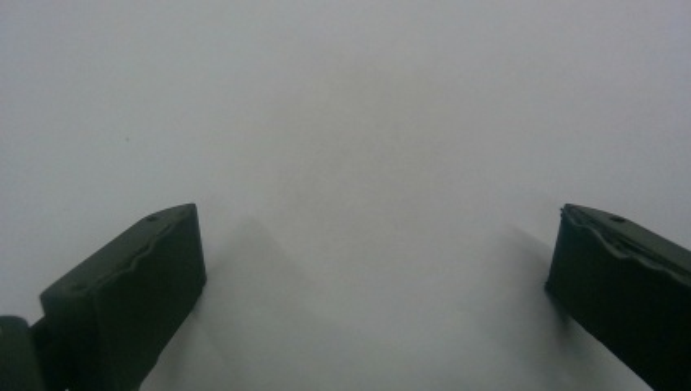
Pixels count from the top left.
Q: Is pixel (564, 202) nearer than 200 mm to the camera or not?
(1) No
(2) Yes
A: (2)
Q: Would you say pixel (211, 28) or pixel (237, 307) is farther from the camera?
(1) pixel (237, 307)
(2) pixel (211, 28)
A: (2)
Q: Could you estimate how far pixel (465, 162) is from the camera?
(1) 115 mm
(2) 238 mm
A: (1)
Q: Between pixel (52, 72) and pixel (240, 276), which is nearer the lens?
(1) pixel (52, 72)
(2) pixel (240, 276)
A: (2)
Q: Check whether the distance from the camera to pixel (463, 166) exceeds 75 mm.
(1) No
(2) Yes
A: (2)
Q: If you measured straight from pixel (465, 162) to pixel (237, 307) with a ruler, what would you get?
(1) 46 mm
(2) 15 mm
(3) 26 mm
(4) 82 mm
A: (4)
